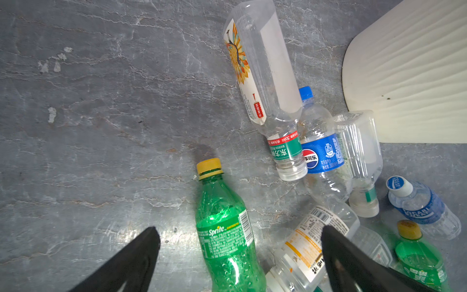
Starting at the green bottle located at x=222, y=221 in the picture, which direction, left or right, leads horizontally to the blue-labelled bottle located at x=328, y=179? right
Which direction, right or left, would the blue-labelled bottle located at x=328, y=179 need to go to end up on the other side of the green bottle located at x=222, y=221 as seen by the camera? left
